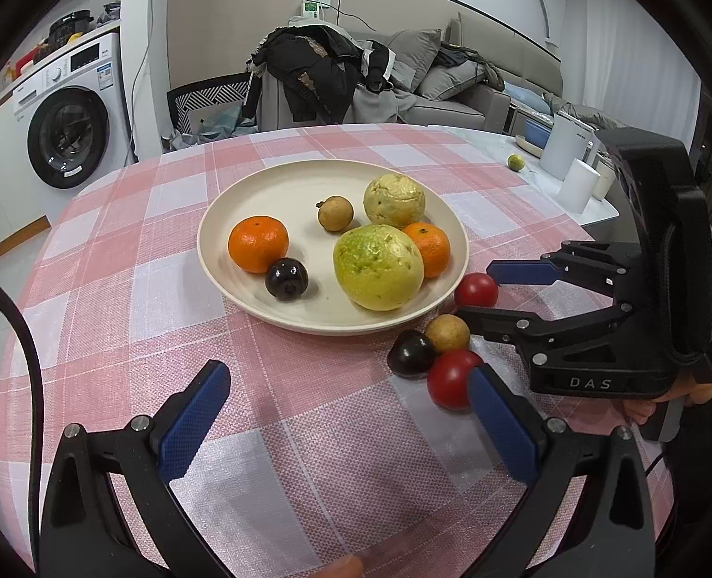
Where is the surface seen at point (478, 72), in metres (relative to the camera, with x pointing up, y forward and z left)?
(1.201, 1.124, -0.700)

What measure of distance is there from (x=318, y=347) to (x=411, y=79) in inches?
58.17

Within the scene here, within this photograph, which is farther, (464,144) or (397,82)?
(397,82)

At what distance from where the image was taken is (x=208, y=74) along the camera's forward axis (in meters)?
1.10

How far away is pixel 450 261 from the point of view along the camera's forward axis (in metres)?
0.19

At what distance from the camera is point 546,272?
0.17m

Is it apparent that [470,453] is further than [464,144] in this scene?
No

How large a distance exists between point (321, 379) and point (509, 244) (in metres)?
0.22

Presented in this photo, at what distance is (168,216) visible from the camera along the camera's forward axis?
22.3 cm

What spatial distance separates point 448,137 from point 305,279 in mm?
462

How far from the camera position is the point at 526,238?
0.848 feet

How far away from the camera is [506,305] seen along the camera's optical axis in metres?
0.19

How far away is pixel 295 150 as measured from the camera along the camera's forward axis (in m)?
0.34

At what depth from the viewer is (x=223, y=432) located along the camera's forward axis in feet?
0.38

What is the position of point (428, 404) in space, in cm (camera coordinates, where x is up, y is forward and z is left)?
(-6.1, 13.9, -3.9)

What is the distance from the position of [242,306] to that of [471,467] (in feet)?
0.47

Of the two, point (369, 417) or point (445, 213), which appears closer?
point (369, 417)

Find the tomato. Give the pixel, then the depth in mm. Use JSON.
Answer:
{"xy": [476, 290], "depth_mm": 165}
